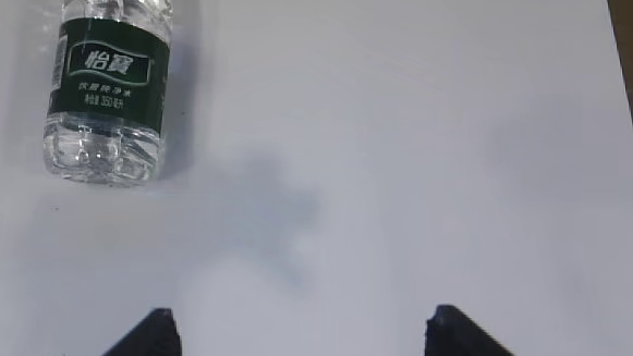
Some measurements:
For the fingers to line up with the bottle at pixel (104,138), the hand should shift 4 in to the left.
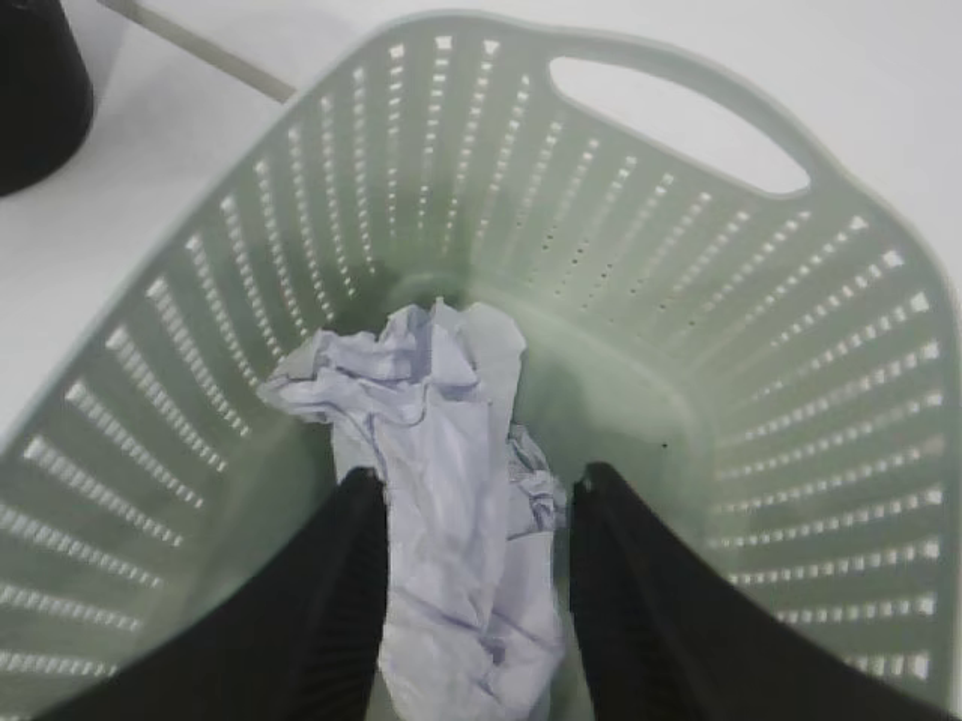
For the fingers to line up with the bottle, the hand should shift 5 in to the left.
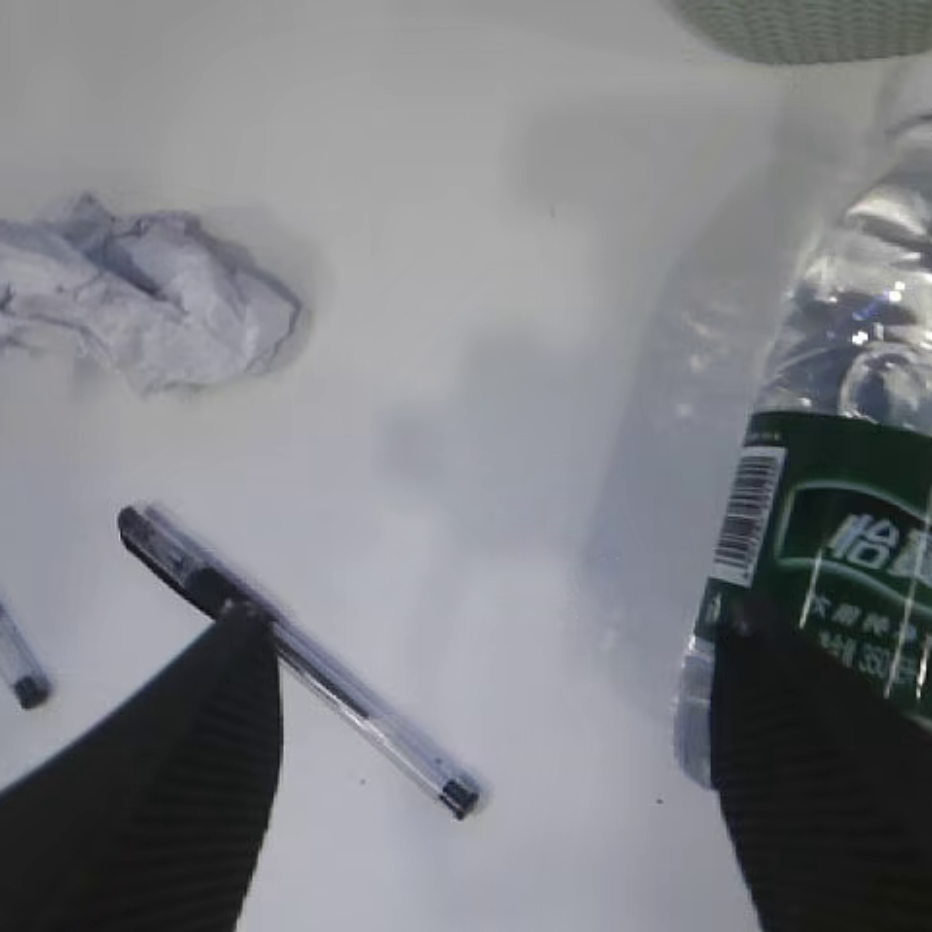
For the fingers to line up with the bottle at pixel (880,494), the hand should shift 3 in to the right.
